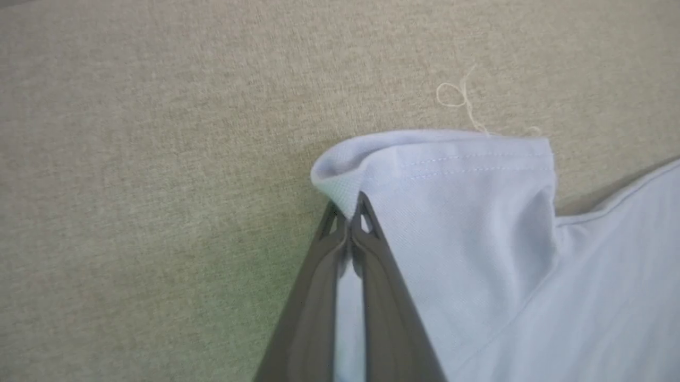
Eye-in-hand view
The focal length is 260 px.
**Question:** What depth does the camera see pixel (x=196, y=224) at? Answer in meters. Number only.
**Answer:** 0.122

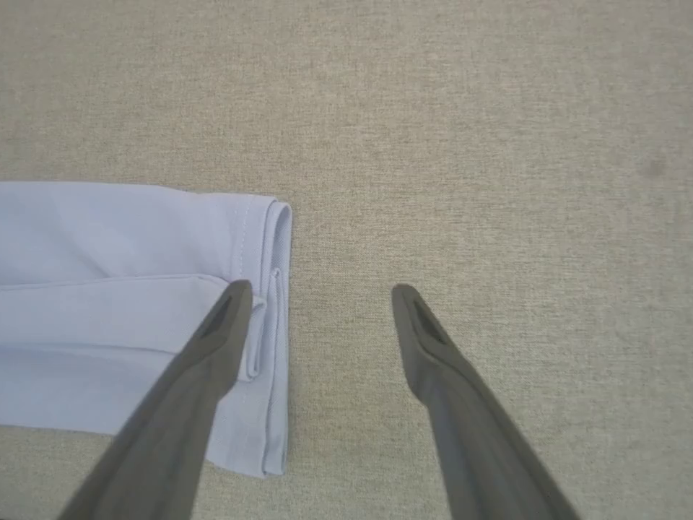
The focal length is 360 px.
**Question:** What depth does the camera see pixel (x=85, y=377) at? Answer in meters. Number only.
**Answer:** 0.171

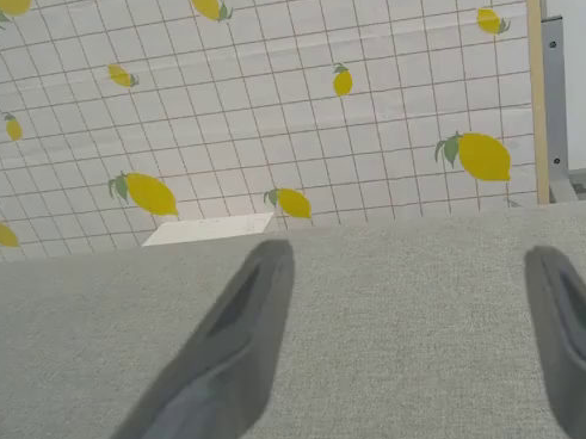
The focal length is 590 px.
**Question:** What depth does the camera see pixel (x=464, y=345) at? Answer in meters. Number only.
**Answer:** 0.293

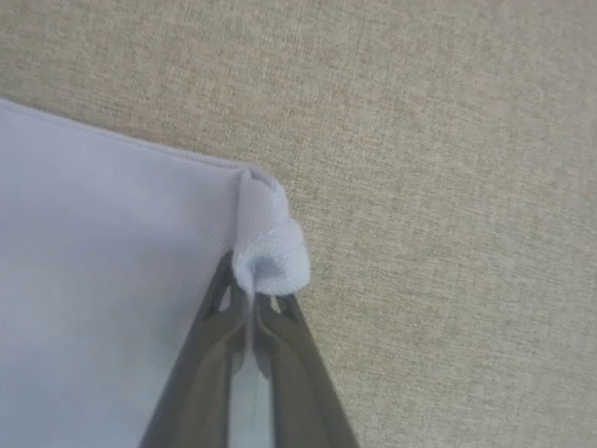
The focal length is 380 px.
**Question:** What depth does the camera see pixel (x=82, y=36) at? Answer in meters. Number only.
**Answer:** 0.104

